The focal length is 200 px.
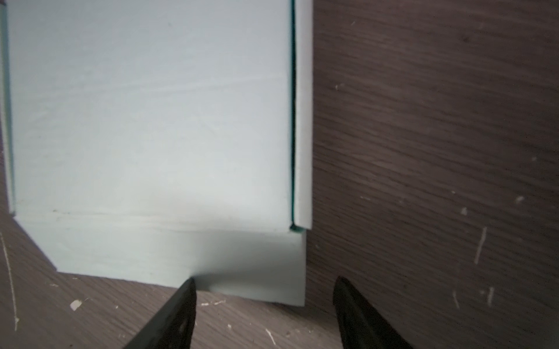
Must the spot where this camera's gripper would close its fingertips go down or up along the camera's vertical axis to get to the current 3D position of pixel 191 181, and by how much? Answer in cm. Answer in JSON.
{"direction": "up", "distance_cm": 4.9}

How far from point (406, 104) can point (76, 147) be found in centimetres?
15.1

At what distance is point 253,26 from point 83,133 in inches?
3.05

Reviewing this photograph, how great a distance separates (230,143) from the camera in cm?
6.9

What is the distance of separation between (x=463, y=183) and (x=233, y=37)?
0.116 m

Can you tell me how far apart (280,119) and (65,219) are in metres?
0.107

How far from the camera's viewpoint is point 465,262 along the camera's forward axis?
0.091 m

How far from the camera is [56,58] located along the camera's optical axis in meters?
0.076

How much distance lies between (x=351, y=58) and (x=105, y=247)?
153 mm

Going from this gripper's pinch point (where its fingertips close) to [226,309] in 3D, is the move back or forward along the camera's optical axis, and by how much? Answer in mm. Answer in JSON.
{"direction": "forward", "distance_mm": 24}

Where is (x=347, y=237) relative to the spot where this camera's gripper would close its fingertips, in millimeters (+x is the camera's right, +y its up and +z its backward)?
(41, 20, -8)

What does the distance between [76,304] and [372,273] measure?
212 millimetres

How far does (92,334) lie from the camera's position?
14.5 cm

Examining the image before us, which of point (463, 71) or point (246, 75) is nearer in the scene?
point (246, 75)

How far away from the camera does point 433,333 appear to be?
0.307 feet

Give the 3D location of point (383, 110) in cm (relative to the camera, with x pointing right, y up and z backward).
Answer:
(5.9, 3.1, -10.0)

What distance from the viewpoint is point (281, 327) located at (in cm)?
11.1

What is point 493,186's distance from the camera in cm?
8.9

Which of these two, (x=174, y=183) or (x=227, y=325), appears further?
(x=227, y=325)

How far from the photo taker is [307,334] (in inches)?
4.24

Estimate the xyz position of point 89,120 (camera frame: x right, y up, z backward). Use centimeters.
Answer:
(-7.1, 2.1, -7.8)

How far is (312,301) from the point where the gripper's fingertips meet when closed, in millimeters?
29

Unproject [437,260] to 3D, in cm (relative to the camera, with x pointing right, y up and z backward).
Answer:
(8.1, -3.8, -9.3)

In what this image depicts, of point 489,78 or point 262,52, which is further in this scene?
point 489,78

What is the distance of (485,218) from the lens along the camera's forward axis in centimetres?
8.9
